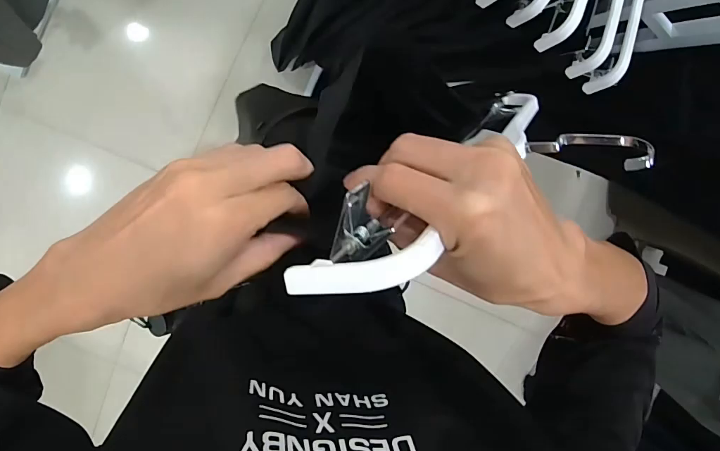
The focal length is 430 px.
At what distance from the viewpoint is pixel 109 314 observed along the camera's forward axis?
19.8 cm

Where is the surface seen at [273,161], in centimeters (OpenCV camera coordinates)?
(-4.3, -3.2, 21.0)

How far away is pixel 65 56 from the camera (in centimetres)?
119.2

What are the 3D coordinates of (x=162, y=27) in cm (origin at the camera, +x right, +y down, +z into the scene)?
(-65.3, -70.4, 128.2)

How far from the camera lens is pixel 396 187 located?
0.205 metres

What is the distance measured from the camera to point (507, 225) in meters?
0.187

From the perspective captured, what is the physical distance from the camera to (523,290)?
0.211m

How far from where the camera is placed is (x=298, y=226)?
0.879ft

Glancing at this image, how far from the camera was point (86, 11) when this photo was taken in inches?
46.51

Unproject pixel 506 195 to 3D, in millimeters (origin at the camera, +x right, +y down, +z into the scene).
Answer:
(66, -13, 184)

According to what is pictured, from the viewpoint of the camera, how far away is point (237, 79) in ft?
4.415

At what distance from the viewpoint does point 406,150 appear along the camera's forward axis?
0.717 feet
